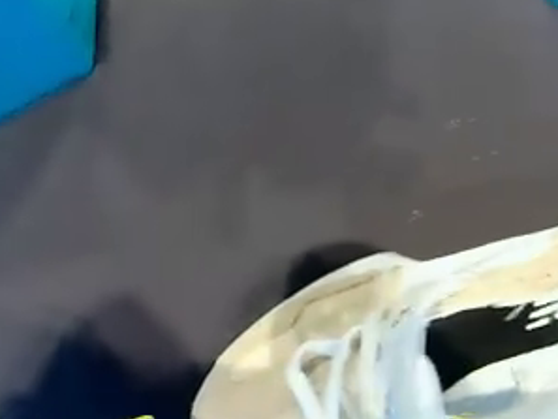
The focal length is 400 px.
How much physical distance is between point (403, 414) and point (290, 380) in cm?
4.8

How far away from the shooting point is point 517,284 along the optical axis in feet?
0.446

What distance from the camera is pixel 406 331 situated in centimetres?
14.3

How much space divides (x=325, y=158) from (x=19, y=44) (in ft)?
0.751

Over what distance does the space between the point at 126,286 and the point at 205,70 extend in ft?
0.520

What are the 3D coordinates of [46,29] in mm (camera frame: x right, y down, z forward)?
(-157, -129, 216)

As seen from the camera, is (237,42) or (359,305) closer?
(359,305)

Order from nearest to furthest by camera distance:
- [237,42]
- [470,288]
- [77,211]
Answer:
1. [470,288]
2. [77,211]
3. [237,42]

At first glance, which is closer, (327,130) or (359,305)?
(359,305)

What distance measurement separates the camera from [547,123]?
0.250 metres

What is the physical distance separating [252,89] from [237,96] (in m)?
0.011

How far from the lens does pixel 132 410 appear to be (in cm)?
22.3

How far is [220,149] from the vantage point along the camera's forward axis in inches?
10.13

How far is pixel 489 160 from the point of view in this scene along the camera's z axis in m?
0.246

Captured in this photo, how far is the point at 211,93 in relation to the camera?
268mm

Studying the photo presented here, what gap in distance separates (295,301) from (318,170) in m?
0.087

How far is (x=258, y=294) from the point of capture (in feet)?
0.771

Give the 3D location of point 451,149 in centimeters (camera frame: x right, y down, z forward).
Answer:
(11.5, -4.4, 24.9)

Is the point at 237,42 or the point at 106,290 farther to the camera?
the point at 237,42

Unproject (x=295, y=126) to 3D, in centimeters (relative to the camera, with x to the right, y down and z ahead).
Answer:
(1.1, -5.5, 25.8)

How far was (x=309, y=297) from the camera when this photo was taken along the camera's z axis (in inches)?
8.05

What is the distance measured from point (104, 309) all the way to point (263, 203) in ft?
0.413

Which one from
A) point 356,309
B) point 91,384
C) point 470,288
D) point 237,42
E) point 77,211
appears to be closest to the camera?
point 470,288
